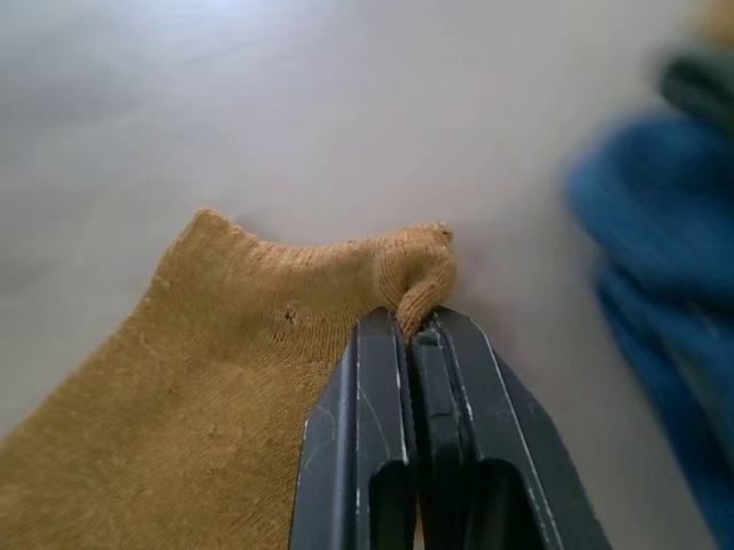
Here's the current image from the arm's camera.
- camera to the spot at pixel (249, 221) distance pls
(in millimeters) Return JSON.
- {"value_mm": 138}
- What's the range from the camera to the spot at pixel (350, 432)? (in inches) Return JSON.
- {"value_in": 2.4}
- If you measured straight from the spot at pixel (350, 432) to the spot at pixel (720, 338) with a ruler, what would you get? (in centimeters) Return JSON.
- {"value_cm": 6.9}
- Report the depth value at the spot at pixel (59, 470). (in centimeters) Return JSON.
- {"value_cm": 9.8}
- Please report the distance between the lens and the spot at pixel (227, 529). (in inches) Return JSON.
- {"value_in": 3.4}
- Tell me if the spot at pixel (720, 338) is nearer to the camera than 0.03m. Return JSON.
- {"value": false}
